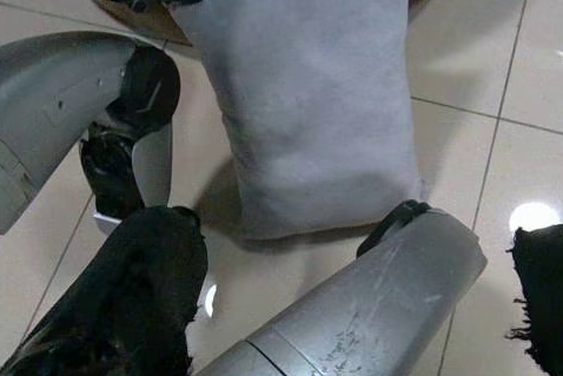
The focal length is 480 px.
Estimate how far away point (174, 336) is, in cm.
7.8
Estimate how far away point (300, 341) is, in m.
0.21
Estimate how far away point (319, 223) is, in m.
0.63
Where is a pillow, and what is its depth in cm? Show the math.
Location: (313, 71)
Edges: (209, 79), (406, 70)
Size in pixels = √((406 − 209)² + (79 − 70)²) = 197 px
True size ≈ 20.5 cm
Distance = focal length × true size ÷ size in pixels = 480 × 20.5 ÷ 197 = 49.9 cm
